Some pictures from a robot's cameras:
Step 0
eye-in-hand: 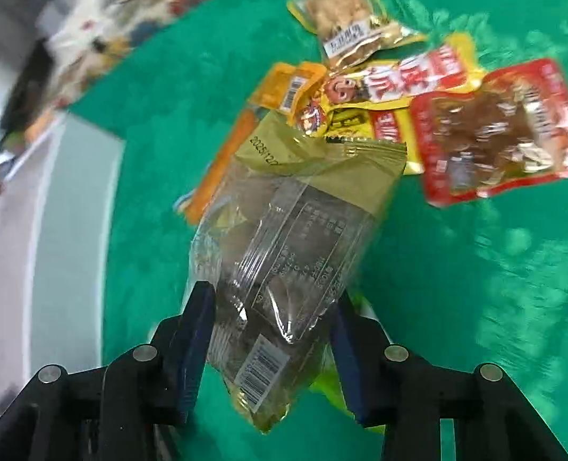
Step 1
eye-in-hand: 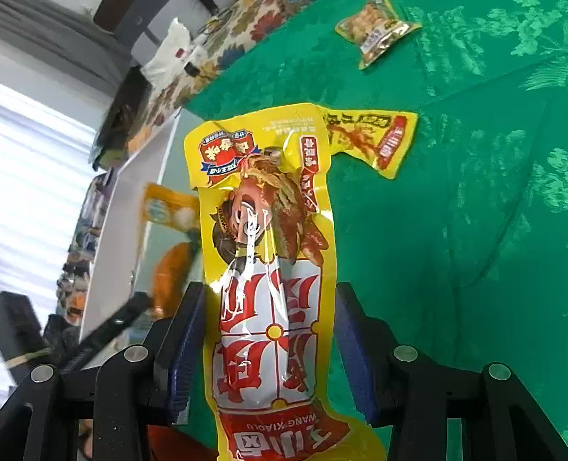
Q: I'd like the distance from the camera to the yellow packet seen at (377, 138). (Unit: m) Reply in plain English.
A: The distance from the camera to the yellow packet seen at (377, 138) is 0.300 metres.
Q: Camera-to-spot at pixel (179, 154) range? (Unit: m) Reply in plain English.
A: Seen from the camera, the spot at pixel (179, 154) lies at a depth of 0.487 metres.
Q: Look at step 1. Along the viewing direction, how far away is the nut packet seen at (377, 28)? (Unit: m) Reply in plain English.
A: The depth at the nut packet seen at (377, 28) is 0.324 metres.
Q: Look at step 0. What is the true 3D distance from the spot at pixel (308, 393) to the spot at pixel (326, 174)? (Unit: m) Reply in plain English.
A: The estimated distance from the spot at pixel (326, 174) to the spot at pixel (308, 393) is 0.160 metres.
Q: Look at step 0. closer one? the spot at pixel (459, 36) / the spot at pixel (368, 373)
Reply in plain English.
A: Of the spot at pixel (459, 36) and the spot at pixel (368, 373), the shallower in depth is the spot at pixel (368, 373).
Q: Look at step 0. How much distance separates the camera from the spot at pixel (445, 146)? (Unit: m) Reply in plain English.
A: The camera sees the spot at pixel (445, 146) at a depth of 0.176 metres.
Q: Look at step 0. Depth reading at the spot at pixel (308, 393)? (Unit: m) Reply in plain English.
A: The distance from the camera to the spot at pixel (308, 393) is 0.202 metres.
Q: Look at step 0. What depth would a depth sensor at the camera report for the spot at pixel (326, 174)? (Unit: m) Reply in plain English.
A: In camera coordinates, the spot at pixel (326, 174) has a depth of 0.108 metres.
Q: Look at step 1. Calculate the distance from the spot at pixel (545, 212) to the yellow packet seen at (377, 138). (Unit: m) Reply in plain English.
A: The spot at pixel (545, 212) and the yellow packet seen at (377, 138) sit about 0.173 metres from each other.
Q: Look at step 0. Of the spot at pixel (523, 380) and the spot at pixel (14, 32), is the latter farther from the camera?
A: yes
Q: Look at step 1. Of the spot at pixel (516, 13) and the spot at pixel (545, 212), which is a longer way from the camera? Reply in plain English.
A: Of the spot at pixel (516, 13) and the spot at pixel (545, 212), the more remote from the camera is the spot at pixel (516, 13).
